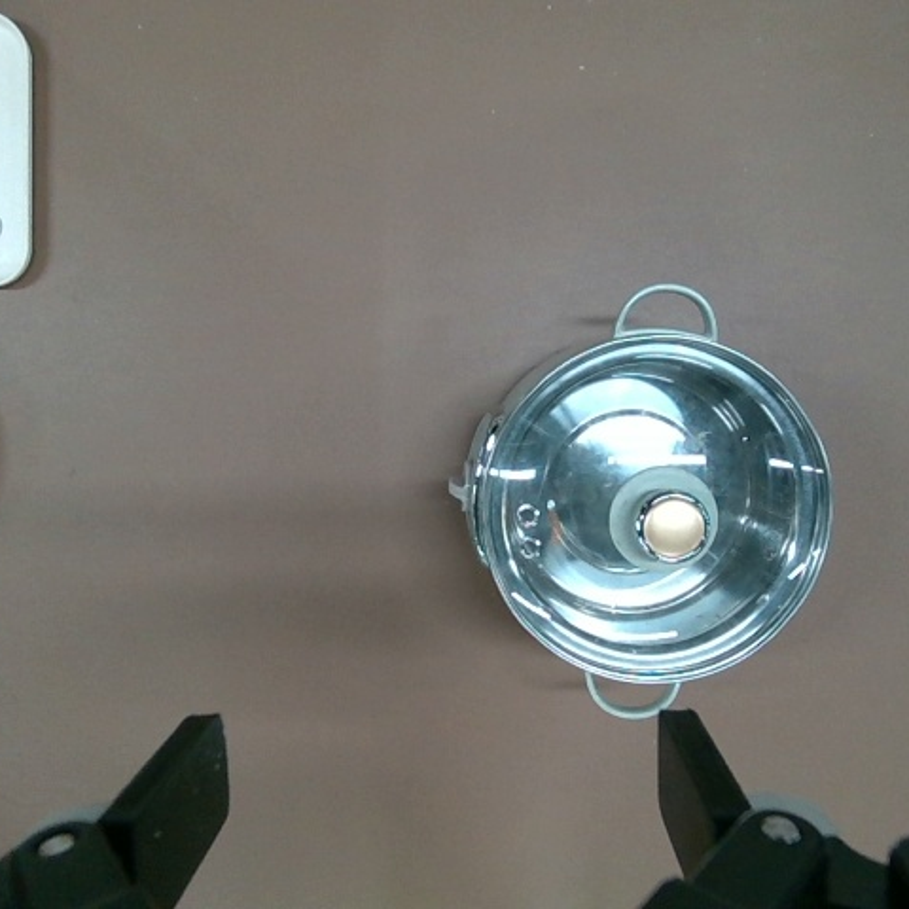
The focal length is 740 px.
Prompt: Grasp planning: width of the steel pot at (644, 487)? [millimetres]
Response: Something like 242 mm.

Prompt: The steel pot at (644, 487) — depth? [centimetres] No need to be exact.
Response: Its depth is about 47 cm.

